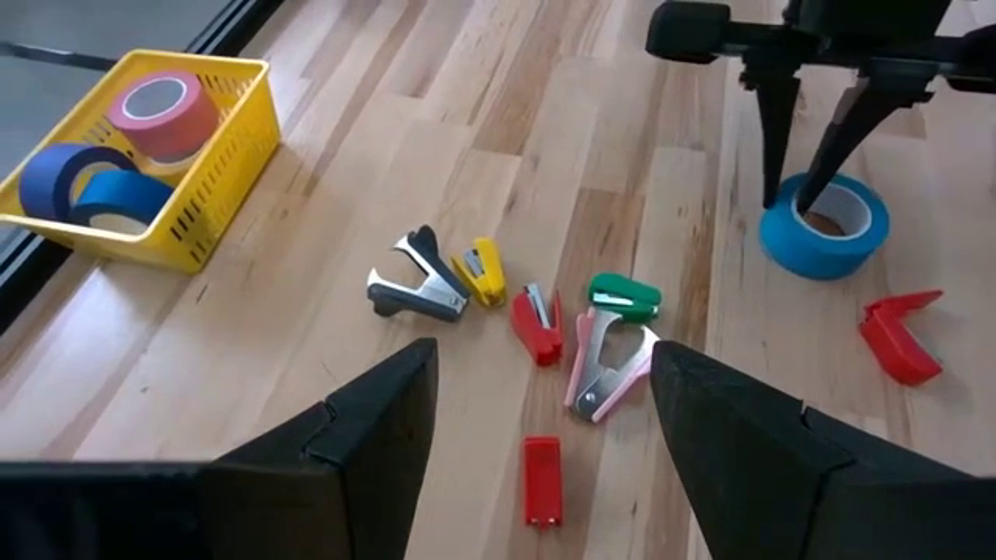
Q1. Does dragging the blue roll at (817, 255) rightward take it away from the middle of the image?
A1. yes

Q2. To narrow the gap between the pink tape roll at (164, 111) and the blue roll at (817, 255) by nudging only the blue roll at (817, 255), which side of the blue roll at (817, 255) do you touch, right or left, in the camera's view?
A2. right

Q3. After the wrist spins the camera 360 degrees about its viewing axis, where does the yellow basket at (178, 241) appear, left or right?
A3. left

